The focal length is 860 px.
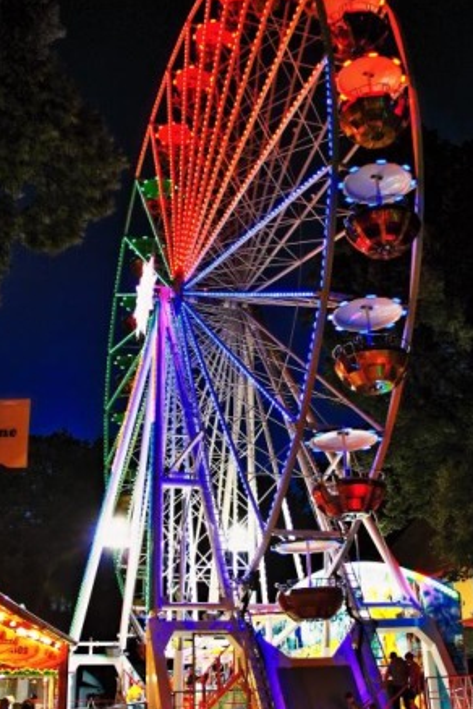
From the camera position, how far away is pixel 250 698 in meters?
16.1

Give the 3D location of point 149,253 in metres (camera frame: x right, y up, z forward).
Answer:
(-2.47, 2.89, 24.52)

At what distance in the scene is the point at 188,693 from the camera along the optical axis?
16.9 m

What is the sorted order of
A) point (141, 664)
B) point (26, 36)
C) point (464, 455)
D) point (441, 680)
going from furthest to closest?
point (141, 664) → point (464, 455) → point (441, 680) → point (26, 36)

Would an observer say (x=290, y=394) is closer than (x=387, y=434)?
No

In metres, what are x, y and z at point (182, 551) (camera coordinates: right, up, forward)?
(-1.24, -4.50, 19.75)

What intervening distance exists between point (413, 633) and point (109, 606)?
24683 mm

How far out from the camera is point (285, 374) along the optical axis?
2013 centimetres

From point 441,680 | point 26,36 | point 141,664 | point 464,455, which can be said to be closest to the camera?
point 26,36

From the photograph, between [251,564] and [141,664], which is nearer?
[251,564]

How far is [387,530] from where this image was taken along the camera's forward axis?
90.2ft

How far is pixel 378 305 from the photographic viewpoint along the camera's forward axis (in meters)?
16.4

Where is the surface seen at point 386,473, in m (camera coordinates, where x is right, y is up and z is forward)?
(4.93, -3.92, 28.22)

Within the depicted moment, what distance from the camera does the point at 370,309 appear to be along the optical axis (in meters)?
16.5

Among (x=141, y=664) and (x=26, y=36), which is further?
(x=141, y=664)

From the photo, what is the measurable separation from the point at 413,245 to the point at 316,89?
446 centimetres

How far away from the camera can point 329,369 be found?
1156 inches

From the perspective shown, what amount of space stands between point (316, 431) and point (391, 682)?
5.16m

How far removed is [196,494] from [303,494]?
1841cm

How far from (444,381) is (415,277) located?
31.4ft

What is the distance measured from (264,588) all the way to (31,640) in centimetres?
1454

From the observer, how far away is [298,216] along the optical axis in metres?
18.8

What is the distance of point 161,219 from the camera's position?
23.8 m
